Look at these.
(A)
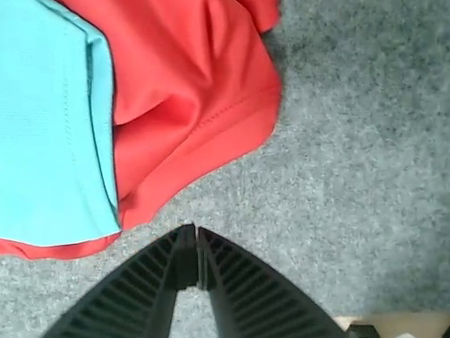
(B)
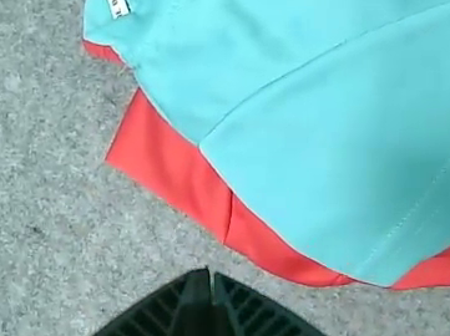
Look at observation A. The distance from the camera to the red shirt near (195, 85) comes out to 6.4 inches.
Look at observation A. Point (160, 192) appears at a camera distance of 8.4 inches.
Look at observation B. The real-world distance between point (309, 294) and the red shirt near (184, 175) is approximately 3.3 inches.
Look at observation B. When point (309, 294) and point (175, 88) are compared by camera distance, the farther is point (309, 294).
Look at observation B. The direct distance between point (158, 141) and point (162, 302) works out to 6.2 inches.
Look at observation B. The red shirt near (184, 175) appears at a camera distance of 10.7 inches.
